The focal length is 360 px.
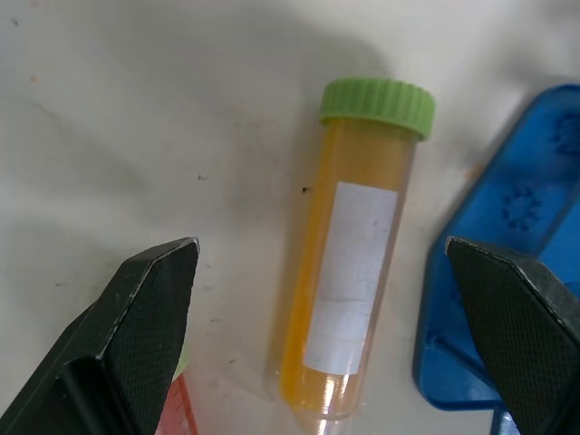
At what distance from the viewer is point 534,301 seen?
66mm

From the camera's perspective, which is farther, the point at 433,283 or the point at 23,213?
the point at 433,283

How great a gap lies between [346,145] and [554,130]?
0.094 m

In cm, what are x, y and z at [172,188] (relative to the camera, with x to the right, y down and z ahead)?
(-3.9, -1.0, 11.8)

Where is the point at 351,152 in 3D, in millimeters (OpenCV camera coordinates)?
(18, -20, 107)

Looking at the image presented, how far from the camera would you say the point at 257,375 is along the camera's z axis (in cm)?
13.2

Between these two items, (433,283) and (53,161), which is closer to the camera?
(53,161)

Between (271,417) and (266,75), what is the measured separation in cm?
12.4

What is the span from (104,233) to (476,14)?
0.153 m

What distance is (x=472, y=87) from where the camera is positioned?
13.3 centimetres

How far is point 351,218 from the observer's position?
0.108 metres

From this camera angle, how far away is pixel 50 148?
0.363 ft

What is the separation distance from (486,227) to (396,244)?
3.7 cm

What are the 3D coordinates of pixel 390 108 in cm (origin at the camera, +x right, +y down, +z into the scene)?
(2.9, -3.2, 10.1)

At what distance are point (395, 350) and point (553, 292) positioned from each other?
0.083 metres

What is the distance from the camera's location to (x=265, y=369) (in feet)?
0.434

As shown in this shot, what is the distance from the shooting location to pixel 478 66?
0.132 meters

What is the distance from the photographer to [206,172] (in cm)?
11.9

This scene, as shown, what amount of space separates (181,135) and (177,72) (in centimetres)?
2.0

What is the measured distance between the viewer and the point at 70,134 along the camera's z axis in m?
0.111
